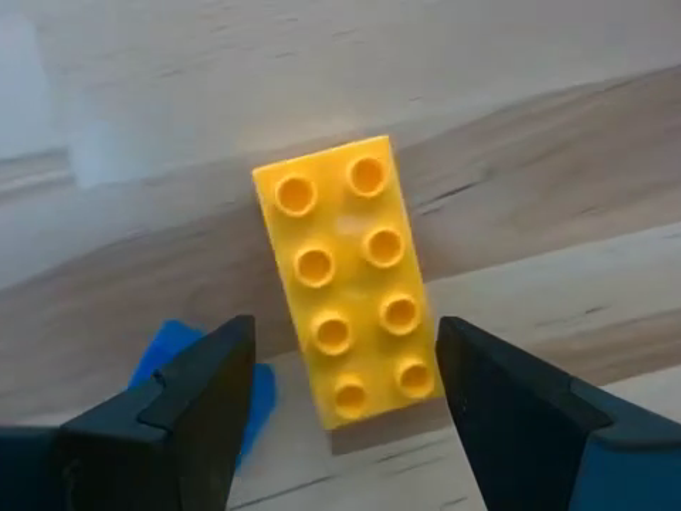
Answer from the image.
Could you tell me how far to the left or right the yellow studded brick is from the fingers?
0.2 cm left.
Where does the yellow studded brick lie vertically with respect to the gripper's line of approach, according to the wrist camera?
1.6 cm up.
